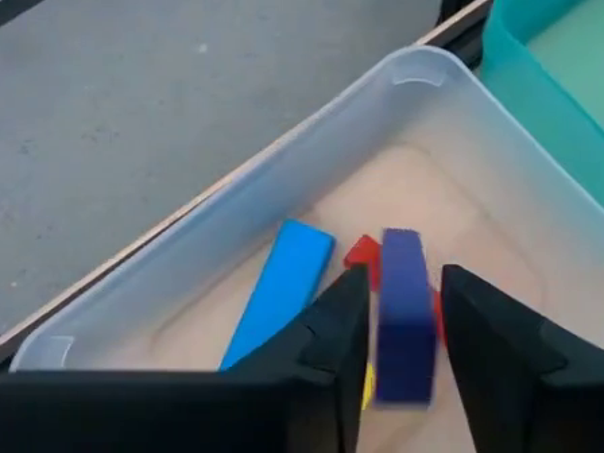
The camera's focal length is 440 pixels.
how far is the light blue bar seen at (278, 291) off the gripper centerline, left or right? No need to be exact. Left 5 cm
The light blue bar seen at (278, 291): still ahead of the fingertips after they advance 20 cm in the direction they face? No
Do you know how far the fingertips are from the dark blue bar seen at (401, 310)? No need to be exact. 3 cm
